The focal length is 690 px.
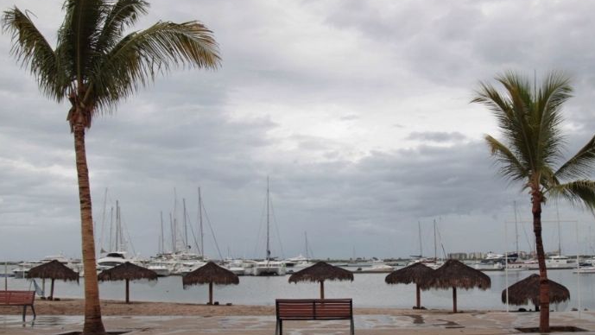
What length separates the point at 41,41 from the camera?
15312 millimetres

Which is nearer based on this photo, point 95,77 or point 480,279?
point 95,77

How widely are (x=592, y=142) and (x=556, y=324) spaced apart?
15.7 feet

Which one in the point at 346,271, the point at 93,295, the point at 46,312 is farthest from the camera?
the point at 346,271

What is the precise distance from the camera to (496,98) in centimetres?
1538

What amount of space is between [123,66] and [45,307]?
57.1 ft

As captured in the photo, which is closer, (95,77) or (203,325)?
(95,77)

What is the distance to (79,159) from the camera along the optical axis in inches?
604

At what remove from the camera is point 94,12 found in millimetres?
15069

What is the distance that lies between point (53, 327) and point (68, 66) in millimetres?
6717

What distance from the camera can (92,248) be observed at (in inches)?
603

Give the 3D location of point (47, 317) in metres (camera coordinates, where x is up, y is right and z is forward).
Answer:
(-4.67, -7.80, 21.72)

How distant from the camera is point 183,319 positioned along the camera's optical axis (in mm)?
20481

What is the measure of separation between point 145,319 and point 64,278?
20484mm

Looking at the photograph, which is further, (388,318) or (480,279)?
(480,279)

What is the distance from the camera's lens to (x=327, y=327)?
17.4 metres

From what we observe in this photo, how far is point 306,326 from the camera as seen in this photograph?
1778 centimetres

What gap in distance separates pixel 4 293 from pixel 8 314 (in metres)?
5.20

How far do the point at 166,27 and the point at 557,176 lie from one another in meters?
9.42

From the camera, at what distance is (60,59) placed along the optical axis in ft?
49.0

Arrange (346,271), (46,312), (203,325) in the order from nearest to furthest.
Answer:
1. (203,325)
2. (46,312)
3. (346,271)

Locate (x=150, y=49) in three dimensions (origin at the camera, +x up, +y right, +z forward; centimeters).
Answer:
(260, -323, 1529)

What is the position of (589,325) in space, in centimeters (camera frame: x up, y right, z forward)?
(-379, 703, 1646)
